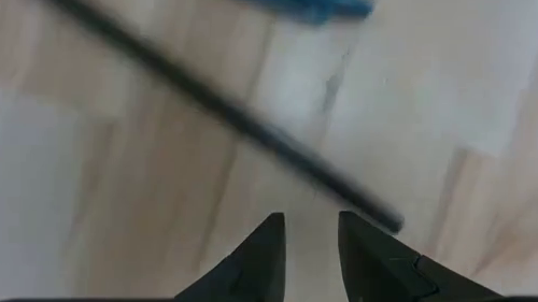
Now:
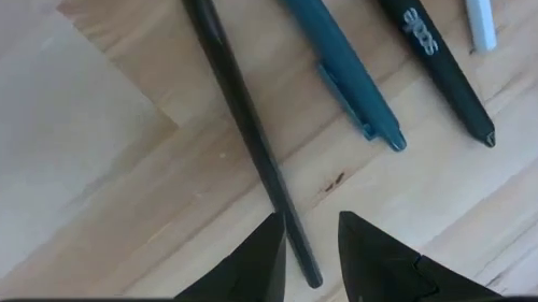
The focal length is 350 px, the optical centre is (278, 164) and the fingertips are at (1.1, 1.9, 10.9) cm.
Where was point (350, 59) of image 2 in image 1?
out of view
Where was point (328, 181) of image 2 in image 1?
[320, 96]
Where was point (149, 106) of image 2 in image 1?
[76, 113]
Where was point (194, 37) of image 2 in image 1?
[80, 30]
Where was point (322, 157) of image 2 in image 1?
[291, 74]
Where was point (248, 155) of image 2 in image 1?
[207, 112]
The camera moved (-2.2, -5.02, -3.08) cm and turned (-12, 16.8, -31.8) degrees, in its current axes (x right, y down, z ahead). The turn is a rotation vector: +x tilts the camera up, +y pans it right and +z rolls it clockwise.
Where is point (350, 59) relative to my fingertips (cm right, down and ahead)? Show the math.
Same point in image 1: out of view, so can't triangulate
Estimated depth ≈ 11.1 cm
Right of the camera = (x - centre x) · depth / focal length = (350 - 278) · 11.1 / 350 = 2.3 cm
Down from the camera = (y - centre y) · depth / focal length = (59 - 164) · 11.1 / 350 = -3.3 cm
Offset = (right, down, depth) - fingertips = (2.3, -3.3, 11.1) - (1.1, 1.9, 10.9) = (1.2, -5.2, 0.2) cm
Between the fingers? no
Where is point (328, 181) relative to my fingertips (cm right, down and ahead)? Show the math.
Same point in image 1: (320, 96)
Lens distortion: small
Corrected for the turn = (320, 96) rotated by (12, -16.8, 31.8) degrees = (273, 26)
Parallax in y = 26 - 181 = -155 px
Pixels from centre = 26 - 164 = -138 px
Depth = (focal length · move down - pixels from centre · move ahead) / parallax = (350 · (-5.02) - (-138) · (-3.08)) / (-155) = (-1757 - 425.04) / (-155) = -2182.04 / (-155) = 14.1 cm
Right of the camera = (x - centre x) · depth / focal length = (328 - 278) · 14.1 / 350 = 2.0 cm
Down from the camera = (y - centre y) · depth / focal length = (181 - 164) · 14.1 / 350 = 0.7 cm
Offset = (right, down, depth) - fingertips = (2.0, 0.7, 14.1) - (1.1, 1.9, 10.9) = (0.9, -1.2, 3.2) cm
Between the fingers? no
